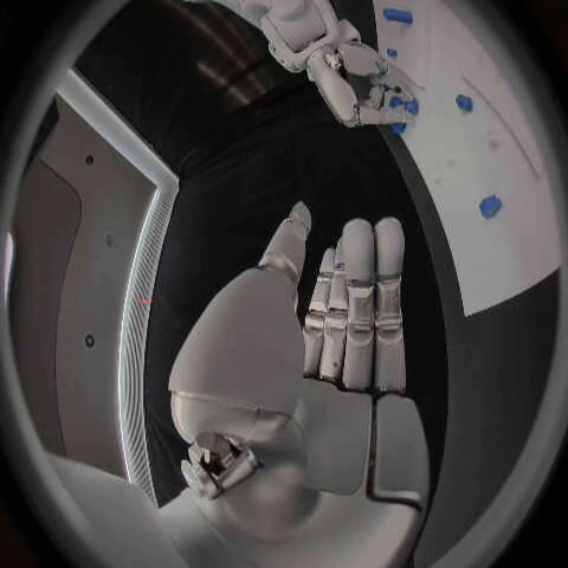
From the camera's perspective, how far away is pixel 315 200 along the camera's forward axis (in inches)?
29.54

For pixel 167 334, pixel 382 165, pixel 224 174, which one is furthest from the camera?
pixel 224 174

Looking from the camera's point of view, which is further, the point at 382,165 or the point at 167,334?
the point at 167,334

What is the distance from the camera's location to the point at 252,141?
1.14 metres

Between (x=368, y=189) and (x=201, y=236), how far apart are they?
1.03m

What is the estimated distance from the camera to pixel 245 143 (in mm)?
1173

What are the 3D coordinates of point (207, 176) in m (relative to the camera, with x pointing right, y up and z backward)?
(-0.726, 0.774, -1.236)

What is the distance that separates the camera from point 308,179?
80.6 centimetres

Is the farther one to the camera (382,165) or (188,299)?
(188,299)

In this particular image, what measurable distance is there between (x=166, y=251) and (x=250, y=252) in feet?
3.02

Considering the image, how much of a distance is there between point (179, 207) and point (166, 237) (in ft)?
0.85

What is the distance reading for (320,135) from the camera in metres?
0.89

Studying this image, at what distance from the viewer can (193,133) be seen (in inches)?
42.79

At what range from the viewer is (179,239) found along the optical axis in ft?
3.62

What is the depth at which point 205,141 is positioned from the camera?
118.5 cm

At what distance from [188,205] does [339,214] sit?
126.7 centimetres

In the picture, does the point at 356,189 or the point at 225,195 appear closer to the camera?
the point at 356,189

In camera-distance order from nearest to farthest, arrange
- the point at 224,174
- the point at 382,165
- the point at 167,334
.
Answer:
the point at 382,165 → the point at 167,334 → the point at 224,174

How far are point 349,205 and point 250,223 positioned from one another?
52.8cm

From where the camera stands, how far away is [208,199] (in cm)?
110.4

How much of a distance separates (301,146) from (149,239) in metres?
1.37

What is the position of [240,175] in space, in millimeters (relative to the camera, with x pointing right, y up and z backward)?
(-340, 626, -1043)

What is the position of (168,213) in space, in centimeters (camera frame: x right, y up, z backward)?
(-117.1, 55.0, -127.1)
